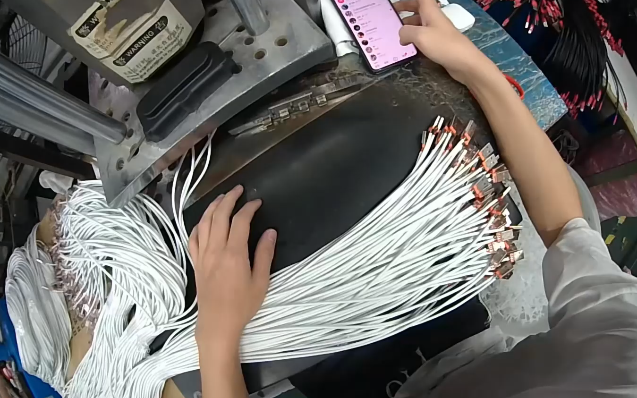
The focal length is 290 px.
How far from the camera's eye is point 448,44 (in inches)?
10.60

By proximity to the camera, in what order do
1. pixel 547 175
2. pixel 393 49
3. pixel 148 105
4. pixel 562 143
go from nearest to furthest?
pixel 148 105 → pixel 547 175 → pixel 393 49 → pixel 562 143

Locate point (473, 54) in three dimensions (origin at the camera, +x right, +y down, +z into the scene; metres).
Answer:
(0.172, -0.166, 0.266)

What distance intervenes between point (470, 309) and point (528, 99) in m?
0.393

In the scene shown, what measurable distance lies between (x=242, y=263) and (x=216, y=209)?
7.2cm

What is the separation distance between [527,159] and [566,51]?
1.210ft

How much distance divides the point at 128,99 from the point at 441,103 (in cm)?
38.3

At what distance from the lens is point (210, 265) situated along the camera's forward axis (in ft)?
0.942

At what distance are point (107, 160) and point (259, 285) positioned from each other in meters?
0.221

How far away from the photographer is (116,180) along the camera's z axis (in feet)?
0.831

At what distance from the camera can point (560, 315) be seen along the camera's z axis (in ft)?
0.701

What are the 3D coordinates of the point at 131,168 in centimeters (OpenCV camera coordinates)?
(-19.2, -3.1, 25.1)

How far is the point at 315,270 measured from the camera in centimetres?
31.3

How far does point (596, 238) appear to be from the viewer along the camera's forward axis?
0.704 ft

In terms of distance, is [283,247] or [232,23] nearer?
[232,23]

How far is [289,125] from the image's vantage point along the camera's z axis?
0.366 m

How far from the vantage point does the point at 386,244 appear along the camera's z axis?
304 millimetres

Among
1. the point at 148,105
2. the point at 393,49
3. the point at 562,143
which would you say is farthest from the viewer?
the point at 562,143

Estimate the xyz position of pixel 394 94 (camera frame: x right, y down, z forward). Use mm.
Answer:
(96, -135, 347)

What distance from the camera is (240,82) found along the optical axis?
0.246m

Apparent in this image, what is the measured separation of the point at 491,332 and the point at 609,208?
3.318 feet

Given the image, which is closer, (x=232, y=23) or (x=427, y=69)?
(x=232, y=23)

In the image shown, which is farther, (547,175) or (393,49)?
(393,49)
